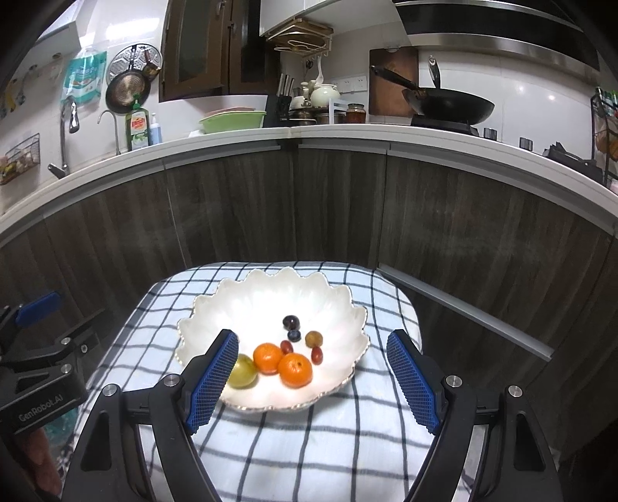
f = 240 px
From where the picture was taken, pixel column 134, row 358 is about 31.2 centimeters away.
Of the two, pixel column 487, row 360 and pixel column 507, row 243, the one nearest the camera is pixel column 507, row 243.
The camera depth at pixel column 264, row 258 is 88.3 centimeters.
